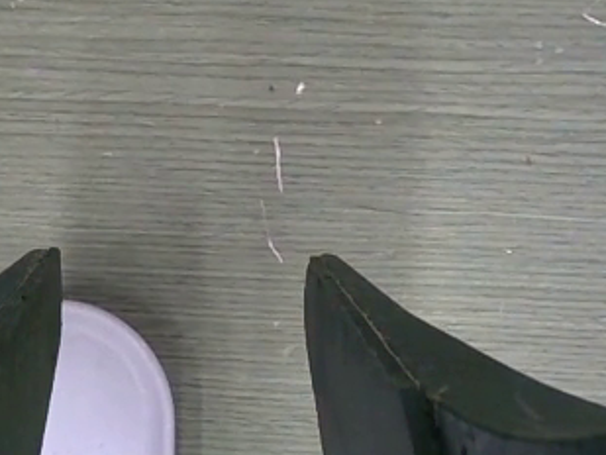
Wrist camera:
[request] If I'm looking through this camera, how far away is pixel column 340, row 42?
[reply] 24 cm
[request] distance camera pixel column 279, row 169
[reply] 24 cm
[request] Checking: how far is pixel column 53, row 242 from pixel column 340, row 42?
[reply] 11 cm
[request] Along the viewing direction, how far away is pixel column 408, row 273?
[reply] 24 cm
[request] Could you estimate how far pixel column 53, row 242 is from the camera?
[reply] 23 cm
